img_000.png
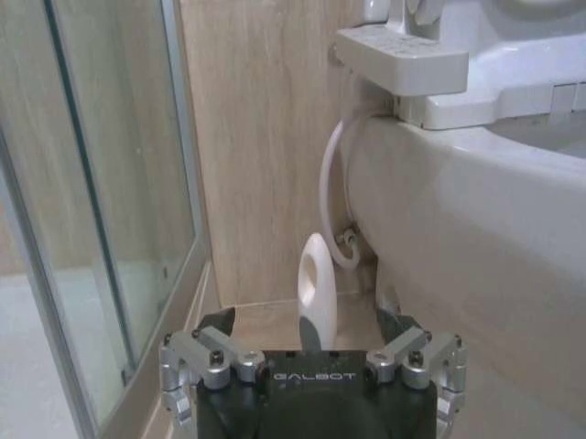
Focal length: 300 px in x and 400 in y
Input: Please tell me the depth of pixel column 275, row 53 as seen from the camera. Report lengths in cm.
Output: ~64 cm
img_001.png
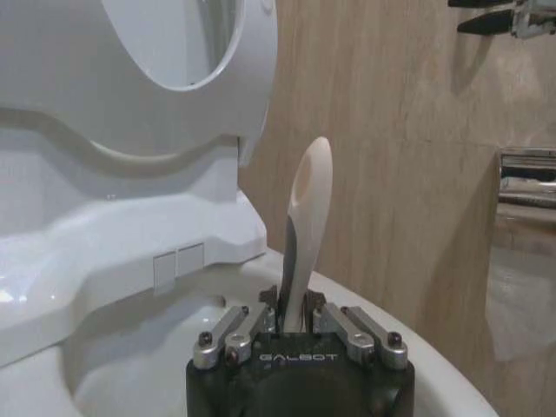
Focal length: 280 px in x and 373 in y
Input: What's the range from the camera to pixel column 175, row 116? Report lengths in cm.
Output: ~35 cm
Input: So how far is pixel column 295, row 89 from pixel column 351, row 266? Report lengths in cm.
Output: ~39 cm
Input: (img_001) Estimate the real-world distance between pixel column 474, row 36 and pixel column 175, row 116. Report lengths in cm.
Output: ~60 cm
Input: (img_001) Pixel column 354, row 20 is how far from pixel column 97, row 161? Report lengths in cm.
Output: ~62 cm
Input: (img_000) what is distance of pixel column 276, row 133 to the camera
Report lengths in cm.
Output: ~69 cm
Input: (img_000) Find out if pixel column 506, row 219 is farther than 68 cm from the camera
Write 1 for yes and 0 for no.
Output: 0
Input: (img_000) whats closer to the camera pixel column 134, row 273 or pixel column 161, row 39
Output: pixel column 134, row 273
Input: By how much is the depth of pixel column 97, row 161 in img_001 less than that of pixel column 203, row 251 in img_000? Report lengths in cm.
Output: 37 cm
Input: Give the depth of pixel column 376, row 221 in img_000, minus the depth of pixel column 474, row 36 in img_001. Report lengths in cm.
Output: -10 cm
